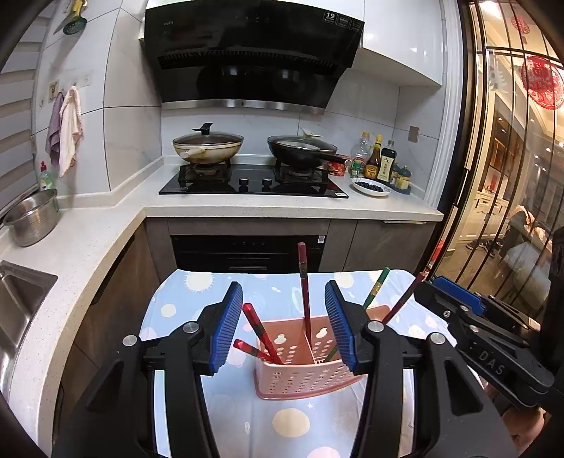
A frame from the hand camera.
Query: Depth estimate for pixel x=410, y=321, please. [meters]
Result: 0.410 m.
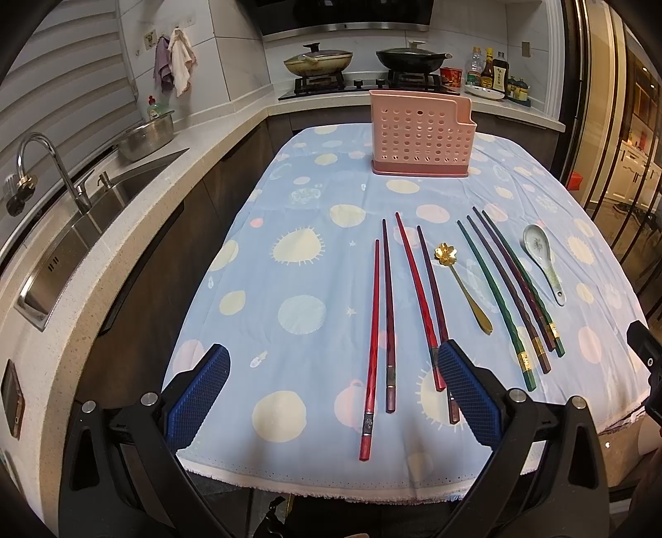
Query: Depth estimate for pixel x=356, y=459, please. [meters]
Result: 0.152 m.
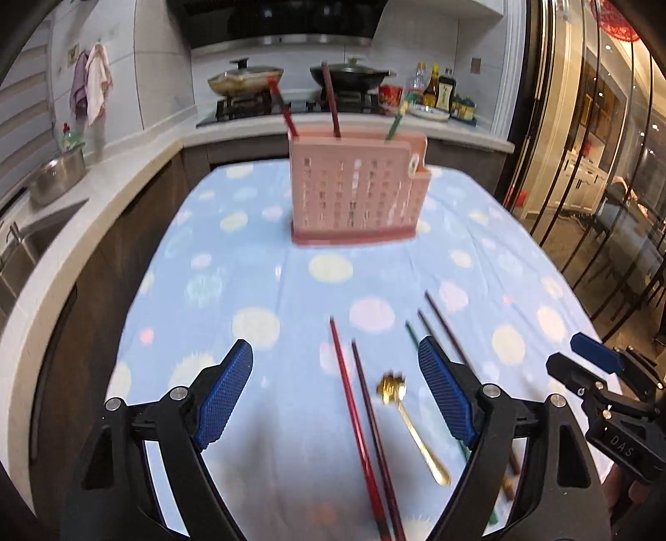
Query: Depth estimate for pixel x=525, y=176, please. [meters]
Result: 0.864 m.
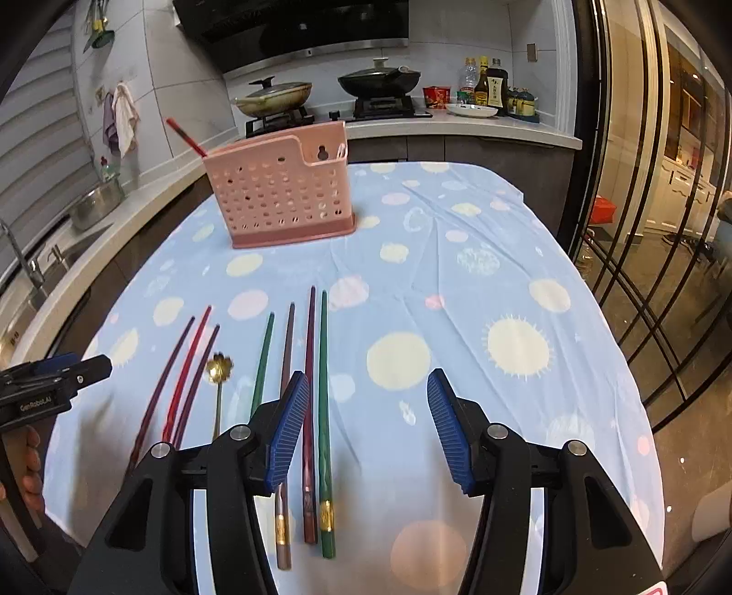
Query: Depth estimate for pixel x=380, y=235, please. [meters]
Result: 0.362 m.
